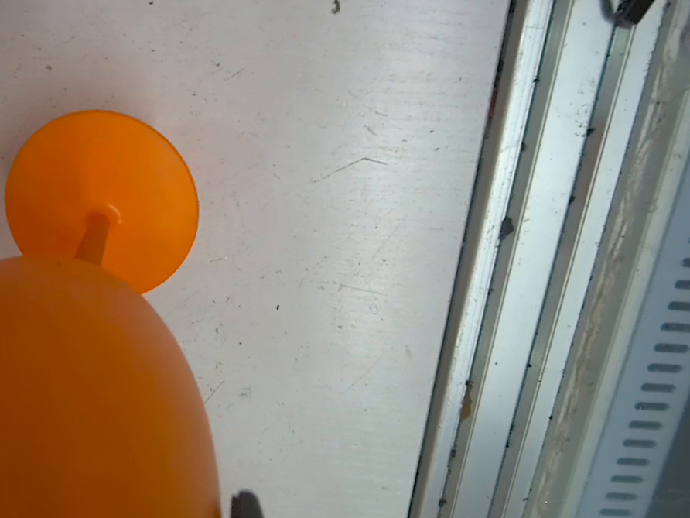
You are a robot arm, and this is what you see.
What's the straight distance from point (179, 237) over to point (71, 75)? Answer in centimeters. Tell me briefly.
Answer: The distance is about 9.0 cm.
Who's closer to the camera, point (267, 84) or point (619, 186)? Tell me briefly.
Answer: It's point (267, 84).
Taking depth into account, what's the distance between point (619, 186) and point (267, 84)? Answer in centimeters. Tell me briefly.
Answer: Looks like 17.6 cm.
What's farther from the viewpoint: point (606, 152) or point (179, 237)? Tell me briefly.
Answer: It's point (606, 152).
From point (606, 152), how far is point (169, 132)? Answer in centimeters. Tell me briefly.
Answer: Estimated: 20.8 cm.
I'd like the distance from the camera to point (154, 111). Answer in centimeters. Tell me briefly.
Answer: Close to 22.8 cm.
